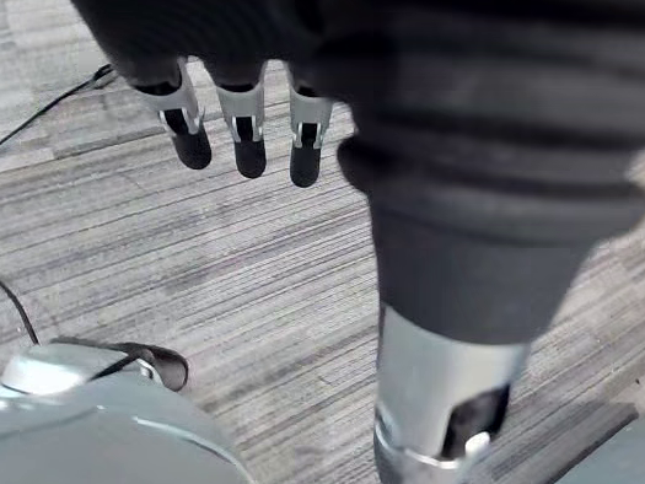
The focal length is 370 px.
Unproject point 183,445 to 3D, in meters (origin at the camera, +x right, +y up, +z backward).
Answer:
(-0.084, -0.121, -0.218)

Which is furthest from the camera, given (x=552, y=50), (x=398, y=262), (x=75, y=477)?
(x=75, y=477)

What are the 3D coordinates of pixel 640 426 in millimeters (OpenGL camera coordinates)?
(548, -319, -663)

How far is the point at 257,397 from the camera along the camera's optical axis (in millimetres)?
536

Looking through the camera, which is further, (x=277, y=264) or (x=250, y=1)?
(x=277, y=264)

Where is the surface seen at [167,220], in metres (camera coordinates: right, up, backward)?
(-0.235, 0.033, -0.543)

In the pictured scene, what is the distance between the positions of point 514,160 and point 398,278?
31 mm

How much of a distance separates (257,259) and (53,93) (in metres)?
0.388

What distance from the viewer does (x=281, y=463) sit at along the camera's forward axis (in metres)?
0.529

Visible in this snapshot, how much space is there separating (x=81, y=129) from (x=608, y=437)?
102.5 centimetres

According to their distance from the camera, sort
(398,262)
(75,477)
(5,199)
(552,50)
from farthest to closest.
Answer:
(5,199), (75,477), (398,262), (552,50)

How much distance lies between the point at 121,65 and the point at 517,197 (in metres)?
0.086

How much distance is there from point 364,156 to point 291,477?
1.917 ft

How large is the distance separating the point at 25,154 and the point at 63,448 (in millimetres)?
495

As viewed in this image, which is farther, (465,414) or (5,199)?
(5,199)

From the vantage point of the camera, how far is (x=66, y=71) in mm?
536

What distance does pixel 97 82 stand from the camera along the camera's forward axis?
0.546 meters

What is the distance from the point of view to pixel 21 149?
499 millimetres

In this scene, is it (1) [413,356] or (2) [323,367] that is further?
(2) [323,367]

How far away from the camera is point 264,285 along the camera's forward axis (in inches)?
22.49

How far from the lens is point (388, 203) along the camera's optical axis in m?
0.063

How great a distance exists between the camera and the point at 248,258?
0.572 meters

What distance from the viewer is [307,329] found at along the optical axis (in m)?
0.578
